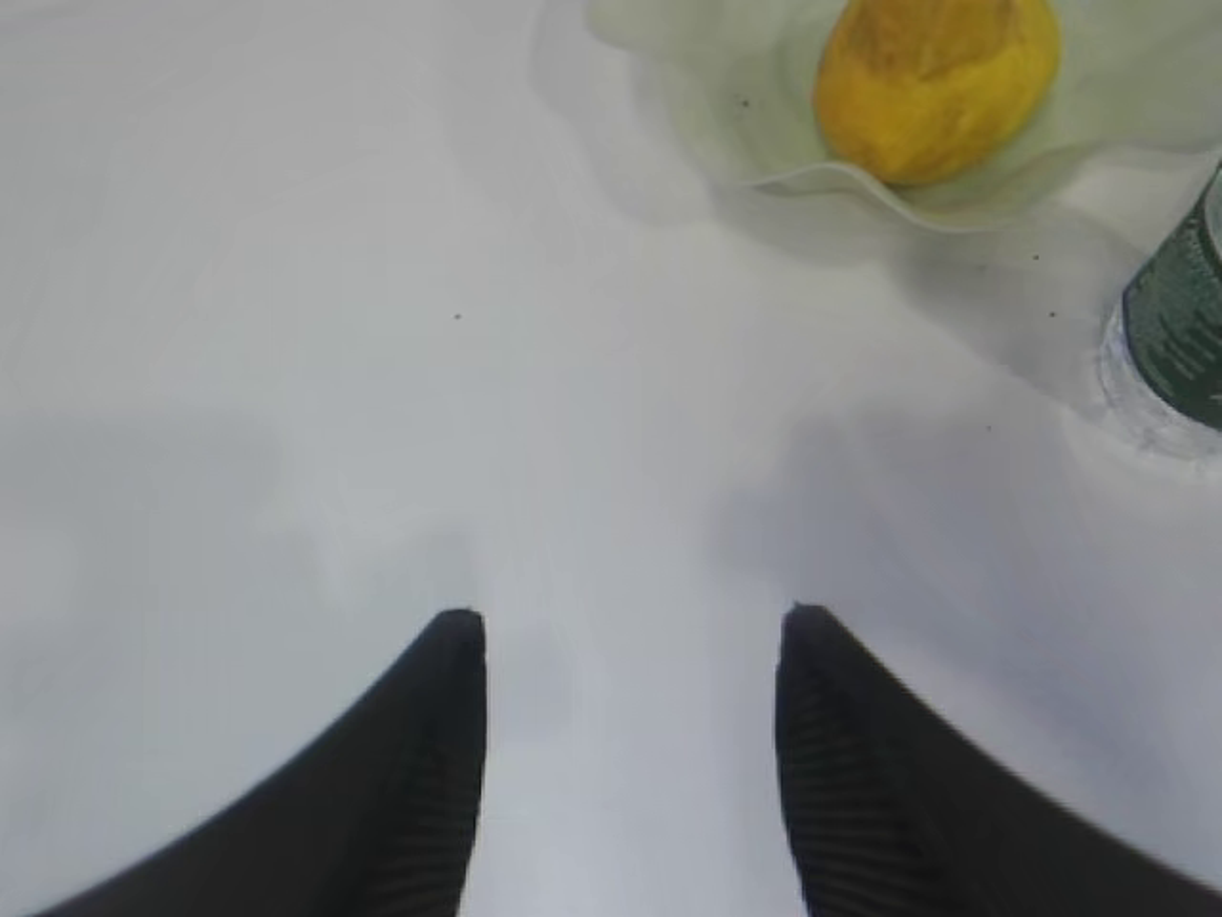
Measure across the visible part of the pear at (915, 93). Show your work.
Physical span ≈ 6.9 cm
Edge pixels: (814, 93), (1045, 93)
Span in pixels = 1045 - 814 = 231 px
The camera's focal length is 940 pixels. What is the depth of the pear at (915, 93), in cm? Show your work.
Distance = focal length · physical span / span in pixels = 940 · 6.9 / 231 = 28.1 cm
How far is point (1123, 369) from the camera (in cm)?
26.9
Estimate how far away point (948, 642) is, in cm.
26.8
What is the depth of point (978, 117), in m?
0.285
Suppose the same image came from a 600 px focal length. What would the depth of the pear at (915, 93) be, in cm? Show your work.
Distance = focal length · physical span / span in pixels = 600 · 6.9 / 231 = 17.9 cm
